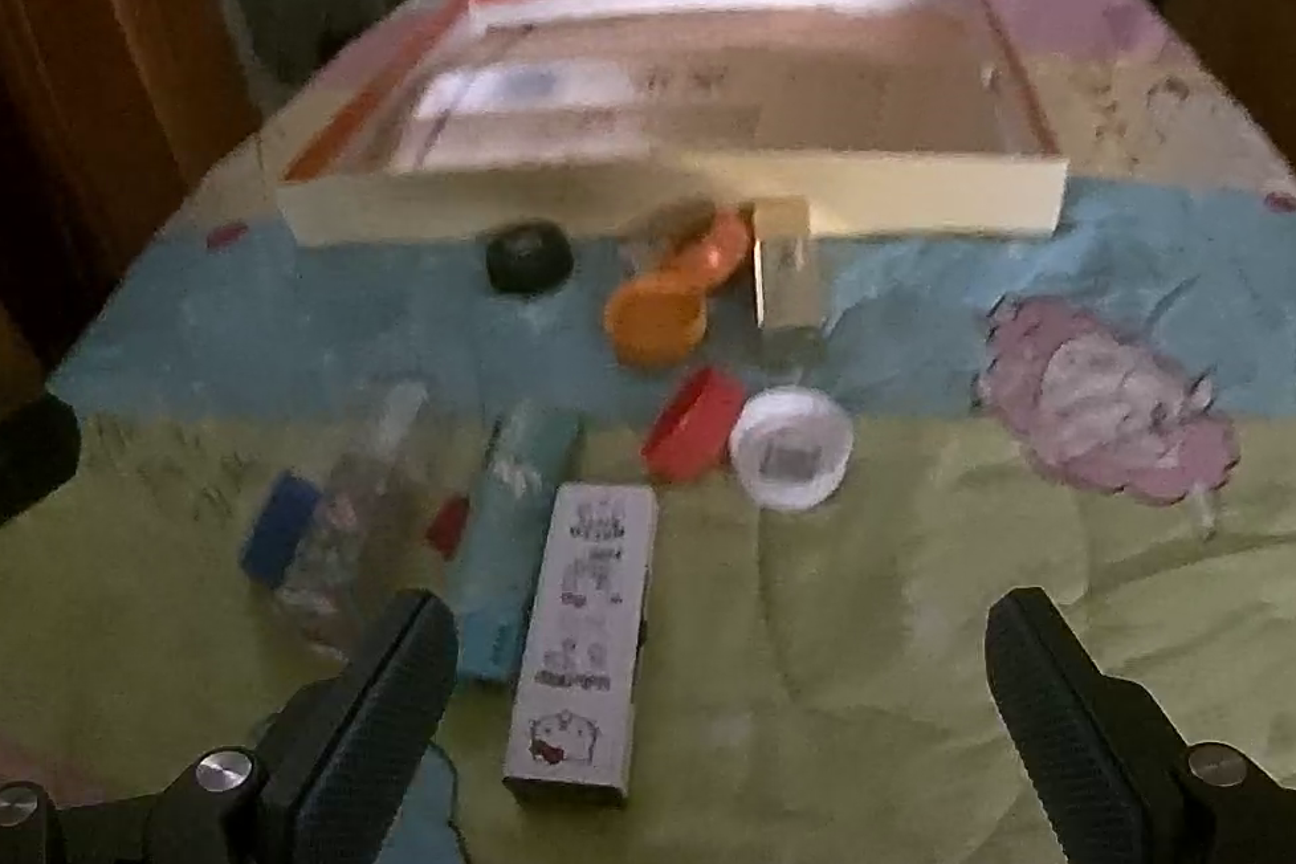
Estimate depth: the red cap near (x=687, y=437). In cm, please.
Roughly 19.8cm.

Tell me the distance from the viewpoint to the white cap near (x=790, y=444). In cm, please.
Roughly 20.4cm.

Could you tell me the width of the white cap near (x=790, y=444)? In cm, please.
Roughly 3.0cm.

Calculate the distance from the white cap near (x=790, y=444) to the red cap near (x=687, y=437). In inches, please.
Roughly 1.0in.

